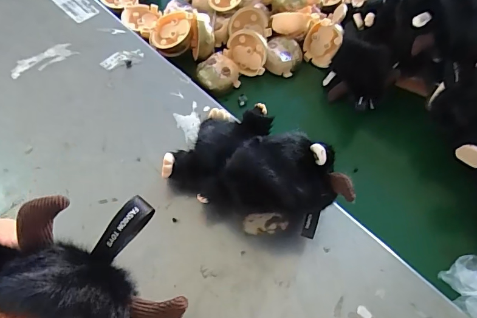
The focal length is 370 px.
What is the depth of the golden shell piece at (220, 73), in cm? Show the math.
Opposite edges: (213, 53), (237, 87)
True span ≈ 4.7 cm
Span in the image = sqrt((237 - 213)^2 + (87 - 53)^2) = 42 px
Depth = focal length * true span / span in the image = 370 * 4.7 / 42 = 41.4 cm
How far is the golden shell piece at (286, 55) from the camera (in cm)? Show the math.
Opposite edges: (283, 37), (283, 77)
True span ≈ 4.8 cm
Span in the image = 77 - 37 = 40 px
Depth = focal length * true span / span in the image = 370 * 4.8 / 40 = 44.4 cm
